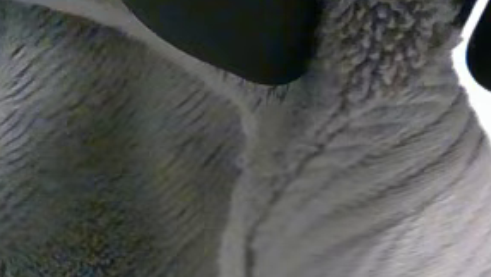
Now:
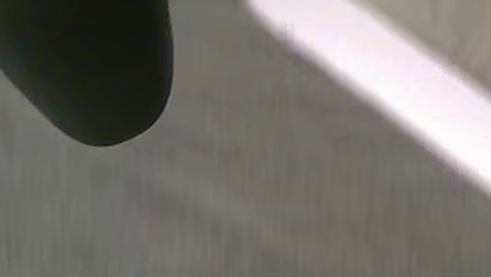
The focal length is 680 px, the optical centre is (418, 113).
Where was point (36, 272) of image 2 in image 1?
out of view
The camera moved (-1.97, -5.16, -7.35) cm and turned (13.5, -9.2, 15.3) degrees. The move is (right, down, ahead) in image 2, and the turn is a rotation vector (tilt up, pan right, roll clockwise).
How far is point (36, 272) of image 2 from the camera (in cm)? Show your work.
In image 1: out of view, so can't triangulate
Depth by eye ≈ 32.0 cm
